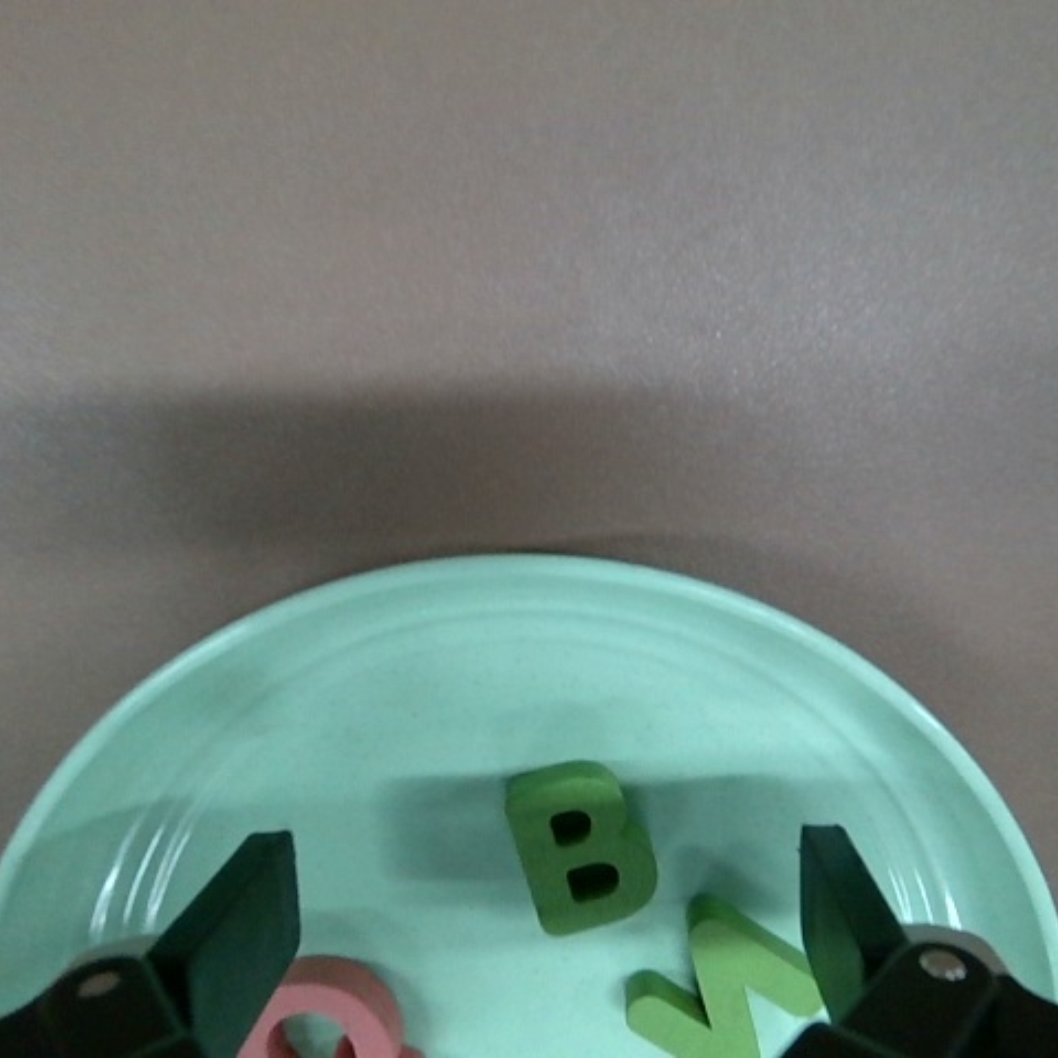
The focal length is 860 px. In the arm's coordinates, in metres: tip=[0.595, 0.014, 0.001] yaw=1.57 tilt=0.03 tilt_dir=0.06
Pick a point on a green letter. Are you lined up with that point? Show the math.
Green letter: pixel (587, 858)
Going straight down, the gripper lands at: (548, 843)
Error right in the image: about 0.008 m
Error up in the image: about 0.000 m
Image right, in the arm's axes = (cos(yaw), sin(yaw)) = (cos(1.57), sin(1.57)) = (0.001, 1.000)
Image up, in the arm's axes = (-sin(yaw), cos(yaw)) = (-1.000, 0.001)
Move = error right * image right + error up * image up = 0.008 * (0.001, 1.000) + 0.000 * (-1.000, 0.001) = (0.000, 0.008) m
New position = tip + move = (0.595, 0.014) + (0.000, 0.008) = (0.595, 0.022) m
Length of the move = sqrt(0.000^2 + 0.008^2) = 0.008 m
Lined up (within 0.02 m)? 0.008 < 0.02, so yes
